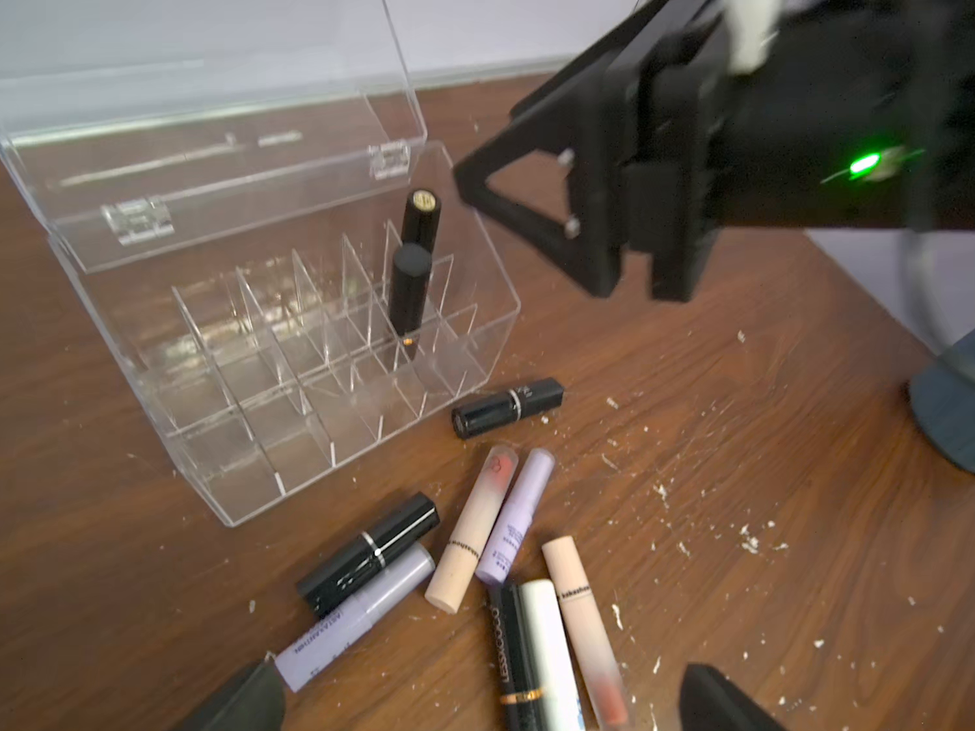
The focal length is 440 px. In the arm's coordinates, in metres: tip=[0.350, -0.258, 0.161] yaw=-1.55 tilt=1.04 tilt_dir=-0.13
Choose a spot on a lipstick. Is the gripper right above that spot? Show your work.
Lipstick: pixel (376, 545)
Spot straight below the gripper: (402, 694)
Gap right in the image: about -0.020 m
Gap up in the image: about 0.059 m
Image right, in the arm's axes = (cos(yaw), sin(yaw)) = (cos(-1.55), sin(-1.55)) = (0.021, -1.000)
Image up, in the arm's axes = (-sin(yaw), cos(yaw)) = (1.000, 0.021)
Move = gap right * image right + gap up * image up = -0.020 * (0.021, -1.000) + 0.059 * (1.000, 0.021) = (0.059, 0.021) m
Target = tip + move = (0.350, -0.258) + (0.059, 0.021) = (0.409, -0.237) m
Distance to move = sqrt(0.059^2 + 0.021^2) = 0.063 m
Lined up (within 0.02 m)? 0.063 >= 0.02, so no
